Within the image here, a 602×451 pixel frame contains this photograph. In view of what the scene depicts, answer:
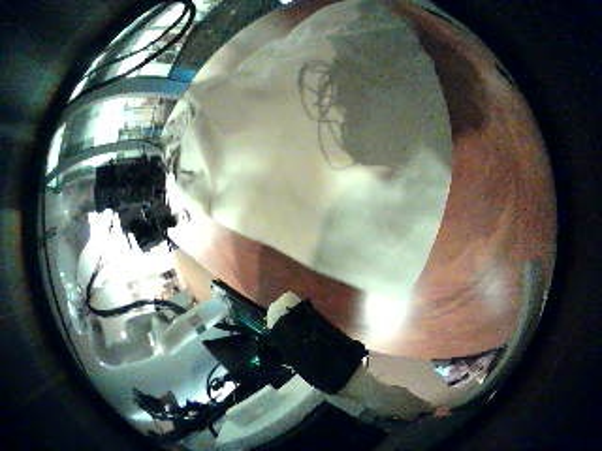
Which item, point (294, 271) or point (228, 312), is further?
point (228, 312)

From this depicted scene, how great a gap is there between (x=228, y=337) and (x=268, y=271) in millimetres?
544

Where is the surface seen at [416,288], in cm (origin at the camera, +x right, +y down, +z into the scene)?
(11.7, 6.4, 10.1)

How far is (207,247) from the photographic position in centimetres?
32.0

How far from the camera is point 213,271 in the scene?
0.341 metres

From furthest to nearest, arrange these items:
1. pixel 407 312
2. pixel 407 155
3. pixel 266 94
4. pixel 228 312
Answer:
1. pixel 228 312
2. pixel 266 94
3. pixel 407 312
4. pixel 407 155

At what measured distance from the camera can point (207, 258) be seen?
34.0 cm

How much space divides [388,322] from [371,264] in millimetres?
82

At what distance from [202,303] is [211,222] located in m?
0.389

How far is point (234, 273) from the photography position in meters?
0.272

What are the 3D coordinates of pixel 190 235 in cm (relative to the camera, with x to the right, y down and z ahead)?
(-33.4, 4.5, 38.7)

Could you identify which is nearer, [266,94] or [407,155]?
[407,155]

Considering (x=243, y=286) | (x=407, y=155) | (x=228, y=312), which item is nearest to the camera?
(x=407, y=155)

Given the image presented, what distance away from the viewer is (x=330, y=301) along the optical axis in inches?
6.28

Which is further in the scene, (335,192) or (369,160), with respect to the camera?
(335,192)

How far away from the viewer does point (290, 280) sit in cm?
18.7

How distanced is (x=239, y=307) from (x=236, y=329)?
0.556 feet

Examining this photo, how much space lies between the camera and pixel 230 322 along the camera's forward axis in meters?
0.485

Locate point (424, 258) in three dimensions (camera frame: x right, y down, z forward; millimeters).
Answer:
(112, 32, 94)

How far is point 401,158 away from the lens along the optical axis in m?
0.092

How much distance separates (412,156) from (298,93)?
0.436 feet

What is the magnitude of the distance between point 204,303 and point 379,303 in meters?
0.579

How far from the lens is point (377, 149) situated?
0.100 metres
